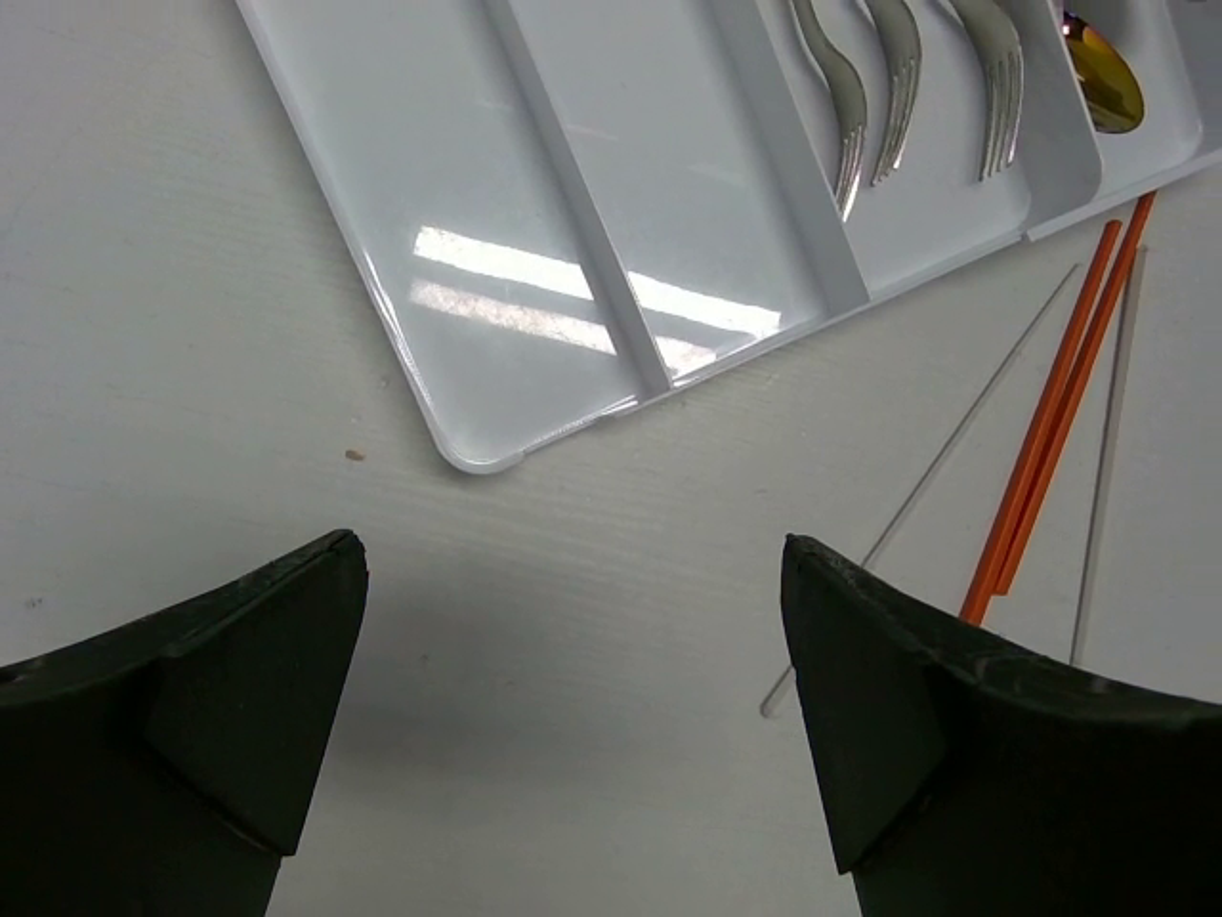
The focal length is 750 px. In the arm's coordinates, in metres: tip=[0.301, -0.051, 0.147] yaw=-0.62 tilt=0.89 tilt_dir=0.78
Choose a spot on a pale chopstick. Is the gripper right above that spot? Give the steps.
Pale chopstick: at (959, 430)
Going straight down, the gripper lands at: (512, 507)
Error right in the picture ≈ 0.184 m
Error up in the picture ≈ 0.029 m
Picture right, in the arm's axes = (cos(yaw), sin(yaw)) = (cos(-0.62), sin(-0.62)) = (0.814, -0.581)
Picture up, in the arm's axes = (-sin(yaw), cos(yaw)) = (0.581, 0.814)
Move = error right · picture right + error up · picture up = 0.184 · (0.814, -0.581) + 0.029 · (0.581, 0.814) = (0.167, -0.083) m
New position = tip + move = (0.301, -0.051) + (0.167, -0.083) = (0.468, -0.134) m
Distance to move = √(0.167² + (-0.083)²) = 0.186 m
Lined up (within 0.02 m)? 0.186 ≥ 0.02, so no
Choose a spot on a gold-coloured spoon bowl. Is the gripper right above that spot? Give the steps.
Gold-coloured spoon bowl: at (1106, 75)
Going straight down, the gripper lands at: (512, 507)
Error right in the picture ≈ 0.226 m
Error up in the picture ≈ 0.167 m
Picture right, in the arm's axes = (cos(yaw), sin(yaw)) = (cos(-0.62), sin(-0.62)) = (0.814, -0.581)
Picture up, in the arm's axes = (-sin(yaw), cos(yaw)) = (0.581, 0.814)
Move = error right · picture right + error up · picture up = 0.226 · (0.814, -0.581) + 0.167 · (0.581, 0.814) = (0.281, 0.005) m
New position = tip + move = (0.301, -0.051) + (0.281, 0.005) = (0.582, -0.046) m
Distance to move = √(0.281² + 0.005²) = 0.281 m
Lined up (within 0.02 m)? 0.281 ≥ 0.02, so no
